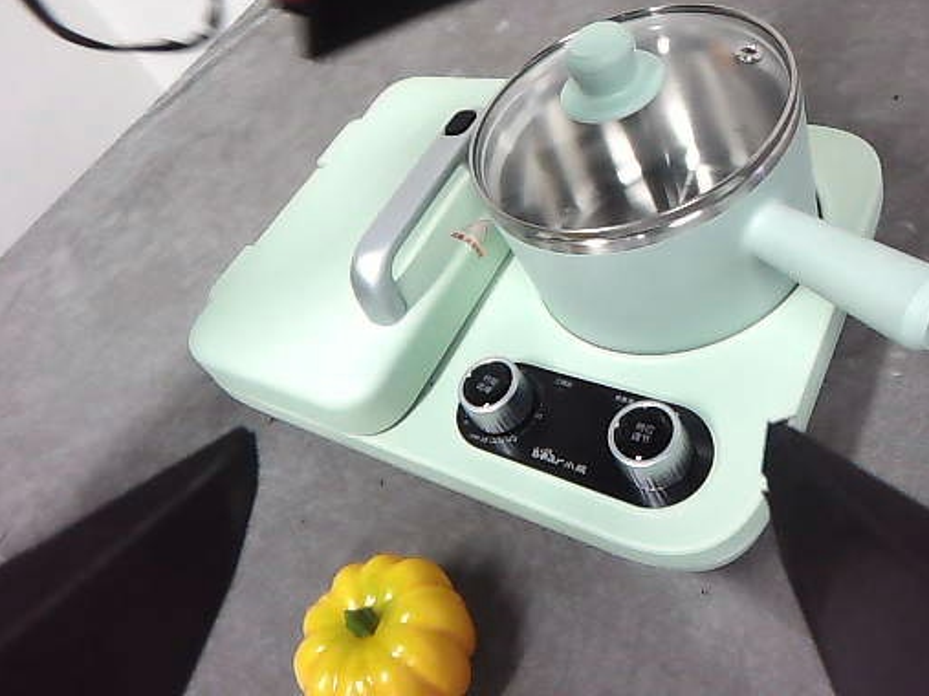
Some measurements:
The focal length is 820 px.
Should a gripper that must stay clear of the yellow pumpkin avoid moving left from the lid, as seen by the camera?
yes
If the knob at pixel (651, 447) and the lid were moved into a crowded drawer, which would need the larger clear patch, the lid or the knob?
the lid
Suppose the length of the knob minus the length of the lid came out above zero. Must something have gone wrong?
yes
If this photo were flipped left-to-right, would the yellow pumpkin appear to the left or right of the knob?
right
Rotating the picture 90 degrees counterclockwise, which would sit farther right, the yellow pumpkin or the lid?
the yellow pumpkin
